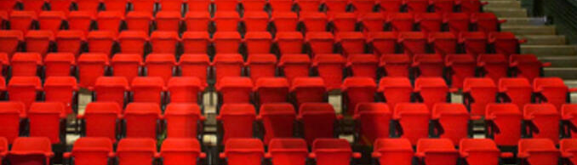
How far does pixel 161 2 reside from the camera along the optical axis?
21.1ft

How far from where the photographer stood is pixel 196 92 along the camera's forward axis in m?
4.68

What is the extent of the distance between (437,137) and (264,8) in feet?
8.65

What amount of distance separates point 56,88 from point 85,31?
4.36 feet

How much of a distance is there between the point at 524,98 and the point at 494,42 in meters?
1.04

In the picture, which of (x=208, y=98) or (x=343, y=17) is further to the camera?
(x=343, y=17)

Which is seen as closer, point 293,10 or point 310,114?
point 310,114

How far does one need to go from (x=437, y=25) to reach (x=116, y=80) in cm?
296

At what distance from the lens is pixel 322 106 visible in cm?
446

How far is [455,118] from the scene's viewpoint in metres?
4.52

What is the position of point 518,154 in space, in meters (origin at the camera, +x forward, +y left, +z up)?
(4.23, -1.34, -0.42)

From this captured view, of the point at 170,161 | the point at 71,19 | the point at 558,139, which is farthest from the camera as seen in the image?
the point at 71,19

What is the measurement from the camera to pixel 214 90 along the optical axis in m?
5.21

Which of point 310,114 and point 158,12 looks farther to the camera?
point 158,12

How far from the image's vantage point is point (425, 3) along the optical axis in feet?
22.2

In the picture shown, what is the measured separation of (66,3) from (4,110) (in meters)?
2.41

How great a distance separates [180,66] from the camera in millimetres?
5165

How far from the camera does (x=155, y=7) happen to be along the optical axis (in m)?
6.53

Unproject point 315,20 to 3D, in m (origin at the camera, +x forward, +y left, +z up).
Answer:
(6.14, -0.23, 0.55)

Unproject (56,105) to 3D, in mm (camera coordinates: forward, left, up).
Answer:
(4229, 1471, -144)

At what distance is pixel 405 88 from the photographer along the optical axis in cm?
484

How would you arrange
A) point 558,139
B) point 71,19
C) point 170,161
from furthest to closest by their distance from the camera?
point 71,19 > point 558,139 > point 170,161

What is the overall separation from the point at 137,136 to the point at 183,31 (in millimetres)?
2018
